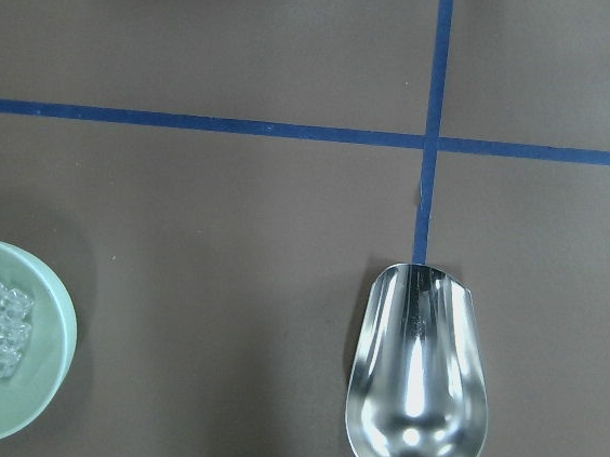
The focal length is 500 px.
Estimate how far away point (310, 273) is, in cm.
36.9
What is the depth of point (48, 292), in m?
0.35
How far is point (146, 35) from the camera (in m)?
0.36
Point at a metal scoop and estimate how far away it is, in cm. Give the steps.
Location: (416, 403)
Edges: (352, 371), (481, 371)
Span in pixels = 481 - 352 = 129 px
True span: about 9.1 cm
Distance from the camera = focal length * true span / span in pixels = 500 * 9.1 / 129 = 35.3 cm
